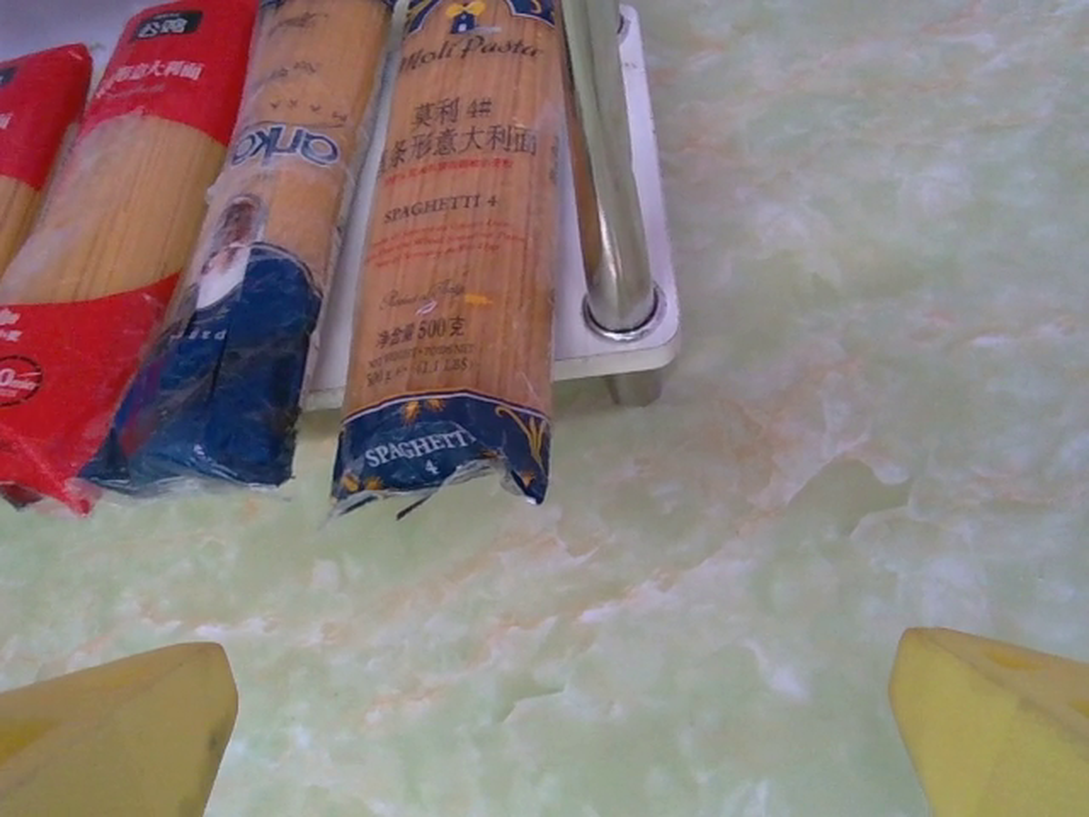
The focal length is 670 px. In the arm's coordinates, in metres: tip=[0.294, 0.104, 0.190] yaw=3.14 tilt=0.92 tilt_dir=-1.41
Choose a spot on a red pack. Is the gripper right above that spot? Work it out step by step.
Red pack: at (43, 85)
Spot straight below the gripper: (663, 716)
Gap right in the image ~ -0.290 m
Gap up in the image ~ 0.309 m
Image right, in the arm's axes = (cos(yaw), sin(yaw)) = (cos(3.14), sin(3.14)) = (-1.000, 0.002)
Image up, in the arm's axes = (-sin(yaw), cos(yaw)) = (-0.002, -1.000)
Move = gap right * image right + gap up * image up = -0.290 * (-1.000, 0.002) + 0.309 * (-0.002, -1.000) = (0.289, -0.310) m
Target = tip + move = (0.294, 0.104) + (0.289, -0.310) = (0.583, -0.206) m
Distance to move = sqrt(0.289**2 + (-0.310)**2) = 0.424 m
Lined up (within 0.02 m)? 0.424 >= 0.02, so no
